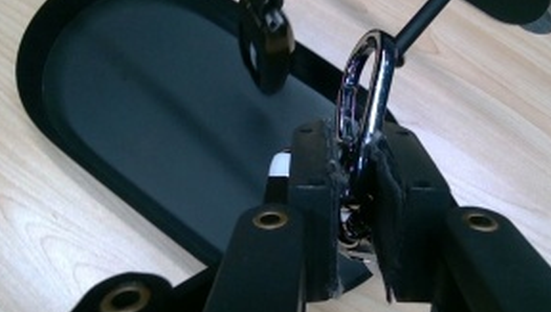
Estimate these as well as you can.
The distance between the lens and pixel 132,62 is 32.4 cm.
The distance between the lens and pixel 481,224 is 7.1 cm.
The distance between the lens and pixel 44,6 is 30.6 cm.
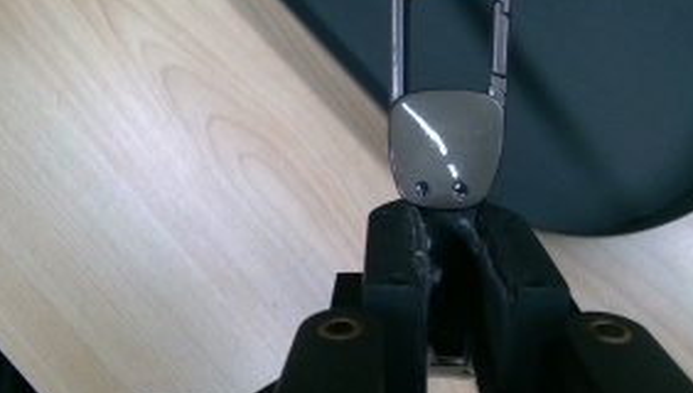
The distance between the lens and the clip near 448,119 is 7.6 cm.
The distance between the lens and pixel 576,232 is 21.2 cm.
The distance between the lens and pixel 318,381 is 6.1 cm.
